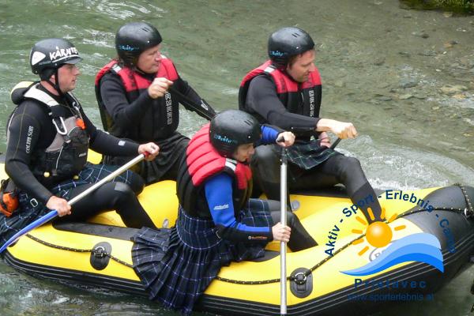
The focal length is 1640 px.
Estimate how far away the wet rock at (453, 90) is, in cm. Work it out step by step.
Endpoints: (439, 89), (468, 88)
Actual size ≈ 32.7 cm
Size in the image = √((468 - 439)² + (89 - 88)²) = 29 px
Depth = focal length × actual size / size in the image = 1640 × 32.7 / 29 = 1849.2 cm
